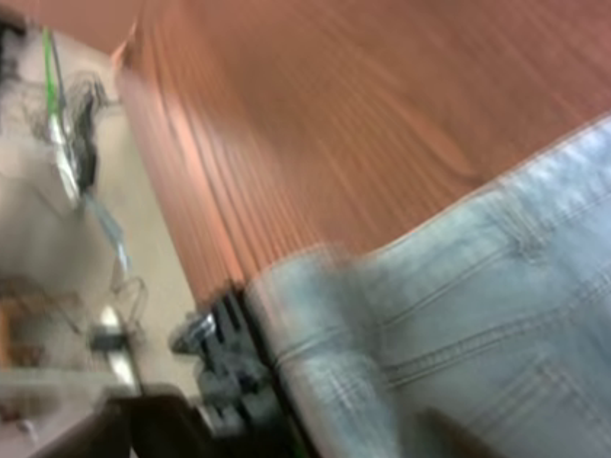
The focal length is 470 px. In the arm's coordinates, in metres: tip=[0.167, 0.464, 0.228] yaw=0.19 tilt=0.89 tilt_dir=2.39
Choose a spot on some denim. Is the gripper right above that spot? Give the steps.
Denim: at (536, 320)
Going straight down, the gripper lands at: (503, 401)
Gap right in the image ≈ 0.022 m
Gap up in the image ≈ 0.047 m
Image right, in the arm's axes = (cos(yaw), sin(yaw)) = (cos(0.19), sin(0.19)) = (0.982, 0.189)
Image up, in the arm's axes = (-sin(yaw), cos(yaw)) = (-0.189, 0.982)
Move = gap right * image right + gap up * image up = 0.022 * (0.982, 0.189) + 0.047 * (-0.189, 0.982) = (0.013, 0.050) m
New position = tip + move = (0.167, 0.464) + (0.013, 0.050) = (0.180, 0.514) m
Distance to move = sqrt(0.013^2 + 0.050^2) = 0.052 m
Lined up (within 0.02 m)? 0.052 >= 0.02, so no
